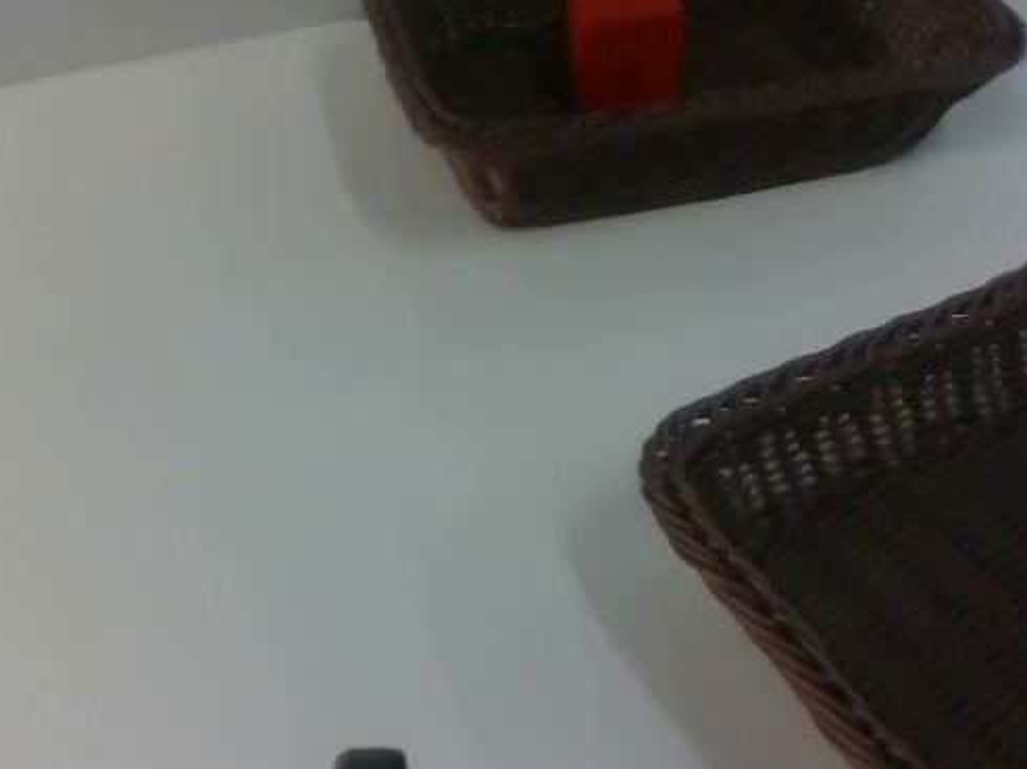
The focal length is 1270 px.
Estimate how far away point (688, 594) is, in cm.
47.9
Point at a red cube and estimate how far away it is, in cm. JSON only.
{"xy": [623, 32], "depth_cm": 61.4}
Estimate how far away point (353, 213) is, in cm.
63.4
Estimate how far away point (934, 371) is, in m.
0.48
